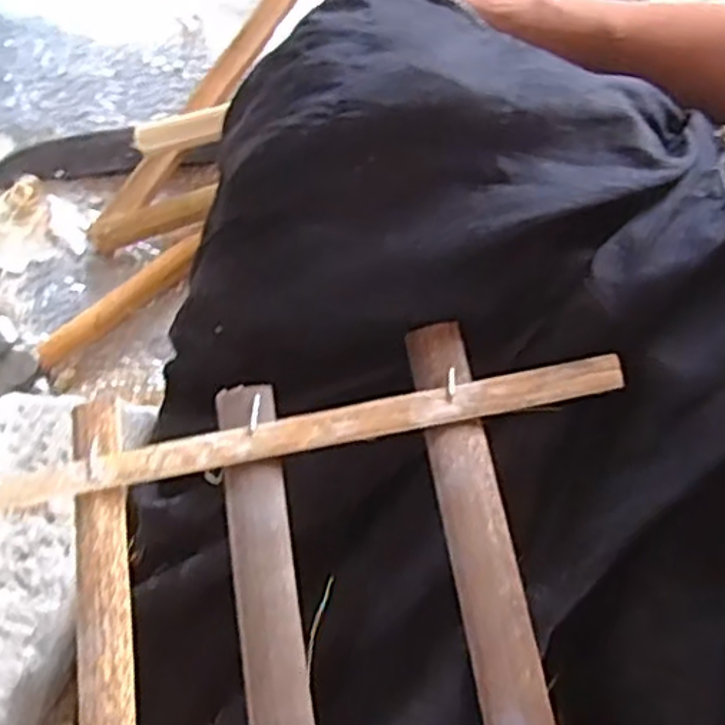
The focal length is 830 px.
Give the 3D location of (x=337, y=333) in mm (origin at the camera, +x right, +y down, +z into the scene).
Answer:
(-13, -16, 431)

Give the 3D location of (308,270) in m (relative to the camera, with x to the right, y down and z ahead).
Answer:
(-0.028, -0.048, 0.420)

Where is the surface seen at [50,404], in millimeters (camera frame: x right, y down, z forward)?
(-193, 25, 514)

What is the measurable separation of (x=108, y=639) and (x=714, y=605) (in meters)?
0.27

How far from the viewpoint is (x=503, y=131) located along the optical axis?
40.3 cm

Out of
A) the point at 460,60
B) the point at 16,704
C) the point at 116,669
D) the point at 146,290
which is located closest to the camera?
the point at 116,669

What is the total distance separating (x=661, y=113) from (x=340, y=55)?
17.4 cm

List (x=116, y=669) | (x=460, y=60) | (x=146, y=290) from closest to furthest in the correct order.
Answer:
(x=116, y=669), (x=460, y=60), (x=146, y=290)

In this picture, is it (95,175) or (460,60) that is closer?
(460,60)

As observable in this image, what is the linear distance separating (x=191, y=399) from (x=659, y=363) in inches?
9.73

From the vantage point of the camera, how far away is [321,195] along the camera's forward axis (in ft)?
1.35

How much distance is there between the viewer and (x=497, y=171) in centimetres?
40.5

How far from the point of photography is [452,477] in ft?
1.29

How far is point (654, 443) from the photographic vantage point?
383 millimetres

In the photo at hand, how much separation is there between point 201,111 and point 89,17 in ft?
0.55

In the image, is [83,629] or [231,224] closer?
[83,629]

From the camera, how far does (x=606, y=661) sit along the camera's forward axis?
0.37m

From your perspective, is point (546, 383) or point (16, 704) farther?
point (16, 704)

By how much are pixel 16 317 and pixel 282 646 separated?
0.37 metres

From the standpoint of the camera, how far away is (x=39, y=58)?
0.66m

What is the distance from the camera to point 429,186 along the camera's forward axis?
40.7cm

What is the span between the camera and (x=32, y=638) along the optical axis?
18.81 inches
